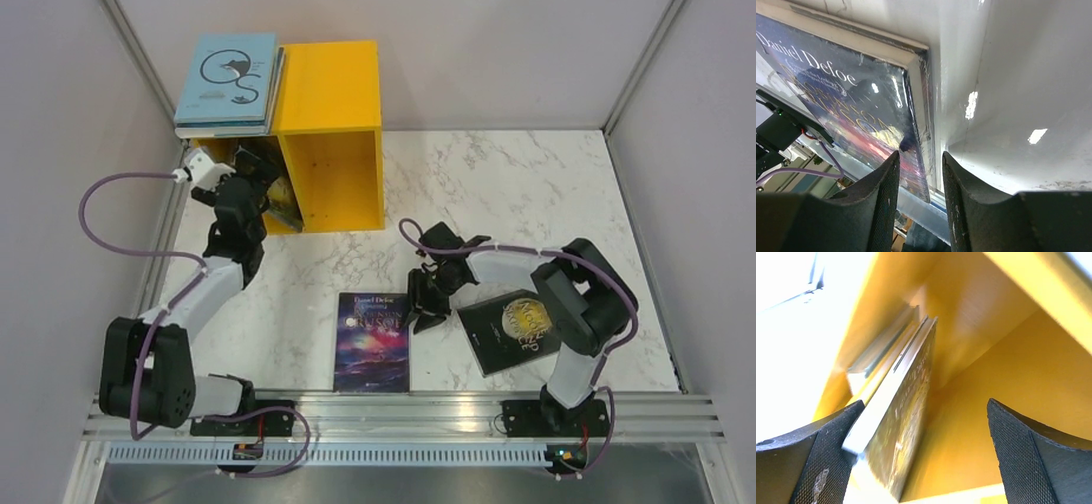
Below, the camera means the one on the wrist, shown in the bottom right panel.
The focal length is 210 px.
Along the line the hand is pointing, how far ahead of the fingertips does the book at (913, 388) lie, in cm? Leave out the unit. 2.3
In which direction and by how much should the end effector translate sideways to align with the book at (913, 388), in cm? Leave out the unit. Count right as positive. -0.9
